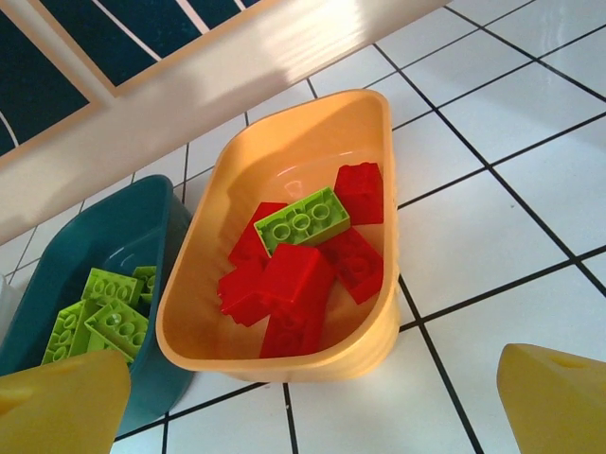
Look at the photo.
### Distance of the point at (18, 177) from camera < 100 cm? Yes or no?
yes

